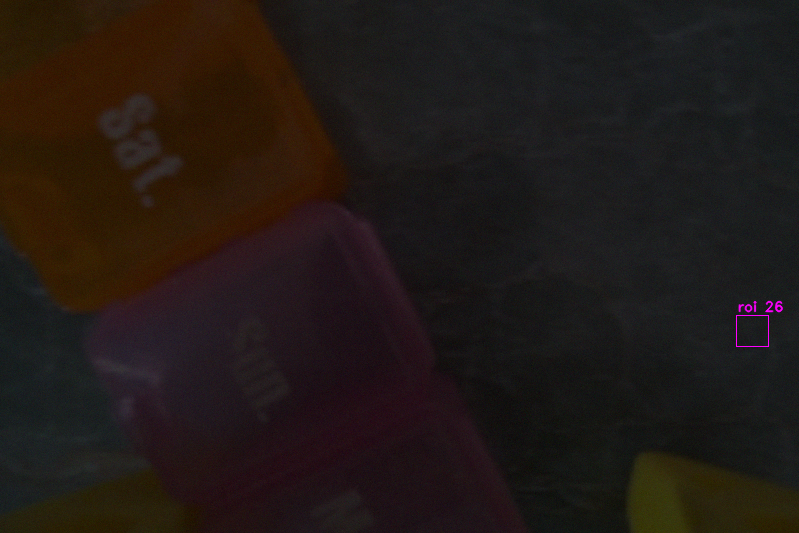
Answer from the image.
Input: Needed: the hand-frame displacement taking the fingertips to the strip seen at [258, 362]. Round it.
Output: 2 centimetres to the left / 3 centimetres up / 1 centimetre back
